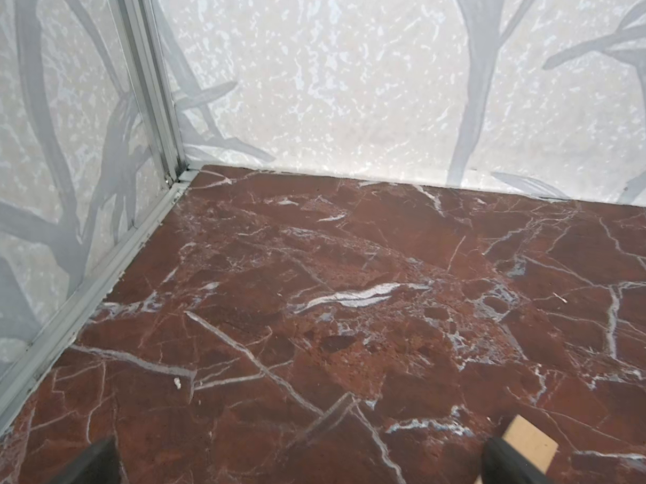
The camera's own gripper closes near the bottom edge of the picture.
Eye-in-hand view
How far are the gripper fingertips from the pale wood block seen at (525, 438)?
1) 28cm
2) 19cm
3) 42cm
Answer:
2) 19cm
